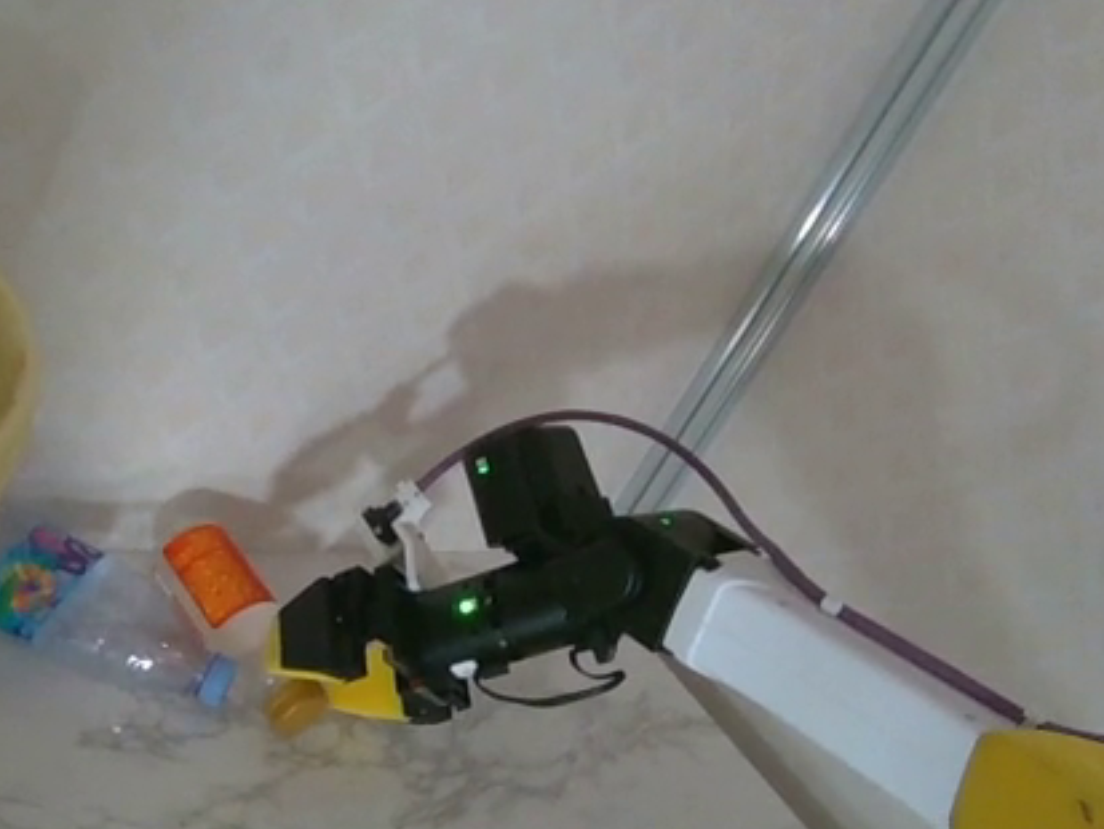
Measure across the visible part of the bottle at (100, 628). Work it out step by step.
Real size ≈ 8.2 cm
Opposite edges: (80, 669), (135, 559)
Size in pixels = sqrt((135 - 80)^2 + (669 - 559)^2) = 123 px
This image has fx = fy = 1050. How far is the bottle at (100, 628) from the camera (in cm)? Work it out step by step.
Distance = focal length * real size / size in pixels = 1050 * 8.2 / 123 = 70.0 cm
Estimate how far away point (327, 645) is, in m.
0.605
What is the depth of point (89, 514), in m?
0.726
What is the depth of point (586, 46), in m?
0.675
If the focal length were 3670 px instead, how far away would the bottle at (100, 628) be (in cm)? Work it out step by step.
Distance = focal length * real size / size in pixels = 3670 * 8.2 / 123 = 244.7 cm
